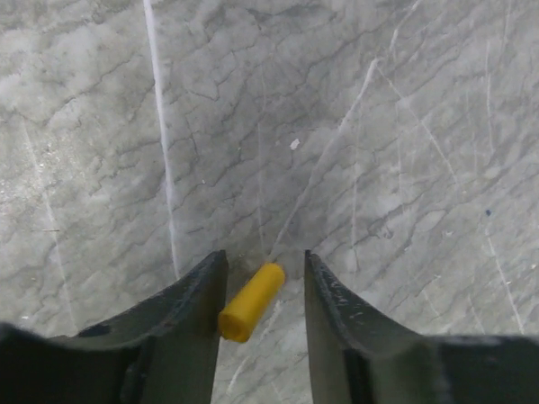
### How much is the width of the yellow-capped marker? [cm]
About 1.0 cm.

